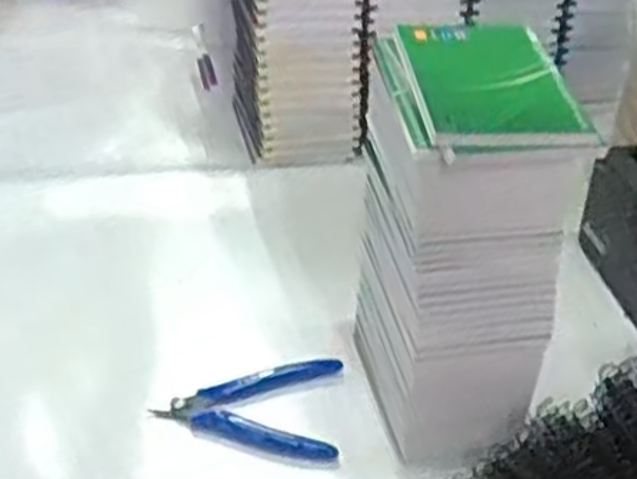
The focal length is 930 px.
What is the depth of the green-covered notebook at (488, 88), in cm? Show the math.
Opposite edges: (376, 39), (601, 142)
True size across the line of sight ~ 13.1 cm
Apparent size = sqrt((601 - 376)**2 + (142 - 39)**2) = 247 px
Distance = focal length * true size / apparent size = 930 * 13.1 / 247 = 49.3 cm
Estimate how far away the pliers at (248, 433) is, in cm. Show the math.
Opposite edges: (149, 411), (342, 363)
True size across the line of sight ~ 13.0 cm
Apparent size = sqrt((342 - 149)**2 + (411 - 363)**2) = 199 px
Distance = focal length * true size / apparent size = 930 * 13.0 / 199 = 60.8 cm
